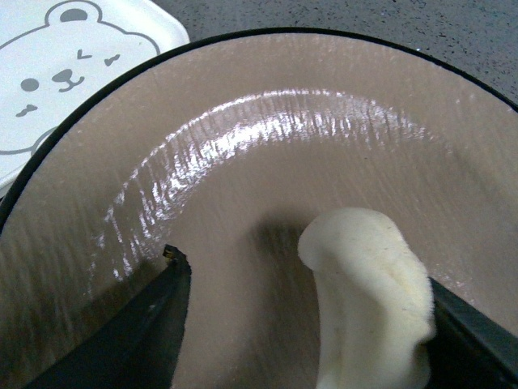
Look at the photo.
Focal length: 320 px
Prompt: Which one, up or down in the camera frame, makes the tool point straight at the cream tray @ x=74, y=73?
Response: up

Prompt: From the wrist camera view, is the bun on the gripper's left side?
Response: No.

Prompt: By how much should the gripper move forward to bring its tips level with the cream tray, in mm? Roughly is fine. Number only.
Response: 120

